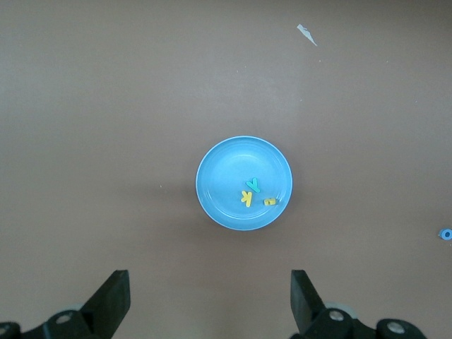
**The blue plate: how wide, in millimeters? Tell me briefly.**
Roughly 196 millimetres.

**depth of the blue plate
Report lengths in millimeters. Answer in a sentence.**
That's 576 millimetres.

